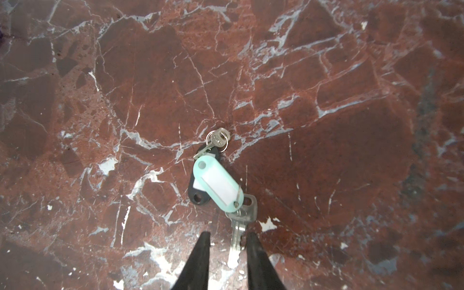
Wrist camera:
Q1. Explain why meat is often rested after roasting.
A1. Resting lets the juices settle and thicken so that less runs out when the meat is cut.

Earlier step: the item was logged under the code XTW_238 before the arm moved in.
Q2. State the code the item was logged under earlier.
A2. XTW_238

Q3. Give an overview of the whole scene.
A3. A small bunch of keys with a pale teal tag and a metal ring rests near the middle of a reddish-brown, marble-like surface. Two dark gripper tips reach in from the bottom edge, close to a silvery key. The rest of the surface is mostly clear.

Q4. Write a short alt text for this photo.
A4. A bunch of keys with a pale teal tag lies on a veined reddish-brown surface, just beyond two dark gripper tips.

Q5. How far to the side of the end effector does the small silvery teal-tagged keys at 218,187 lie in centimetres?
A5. 0.5 centimeters to the left

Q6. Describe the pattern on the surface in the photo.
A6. It is reddish-brown with irregular pale veins and patches running through it, like marble.

